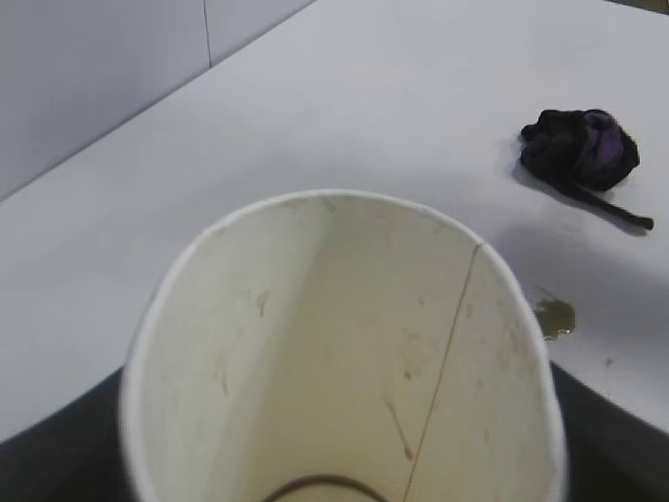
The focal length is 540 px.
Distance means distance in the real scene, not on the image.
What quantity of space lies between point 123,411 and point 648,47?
0.523 m

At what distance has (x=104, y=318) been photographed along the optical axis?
0.272m

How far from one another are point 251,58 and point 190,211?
16.9 centimetres

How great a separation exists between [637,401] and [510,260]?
9.0 centimetres

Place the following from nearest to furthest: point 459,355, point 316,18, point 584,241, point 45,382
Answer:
point 459,355, point 45,382, point 584,241, point 316,18

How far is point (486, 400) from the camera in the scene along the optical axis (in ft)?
0.349

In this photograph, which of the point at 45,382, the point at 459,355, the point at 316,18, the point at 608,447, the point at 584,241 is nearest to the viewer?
the point at 608,447

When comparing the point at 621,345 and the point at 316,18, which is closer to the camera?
the point at 621,345

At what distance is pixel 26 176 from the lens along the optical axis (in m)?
0.333

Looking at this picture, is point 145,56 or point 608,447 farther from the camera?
point 145,56

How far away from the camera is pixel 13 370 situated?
0.253 meters

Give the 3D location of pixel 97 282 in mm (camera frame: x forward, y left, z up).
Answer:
(286, 128, -24)

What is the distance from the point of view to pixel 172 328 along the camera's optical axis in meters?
0.105

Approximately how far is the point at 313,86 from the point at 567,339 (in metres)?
0.250

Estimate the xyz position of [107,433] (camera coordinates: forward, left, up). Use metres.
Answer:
(0.077, 0.033, -0.028)

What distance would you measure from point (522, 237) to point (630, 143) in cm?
9.3

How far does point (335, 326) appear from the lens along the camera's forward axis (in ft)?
0.484

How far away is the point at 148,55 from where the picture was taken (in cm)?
36.6

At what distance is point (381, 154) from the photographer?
0.353 m

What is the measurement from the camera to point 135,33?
0.349 m

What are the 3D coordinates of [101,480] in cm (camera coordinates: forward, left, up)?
(6.9, 3.0, -3.1)

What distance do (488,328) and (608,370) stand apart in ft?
0.595
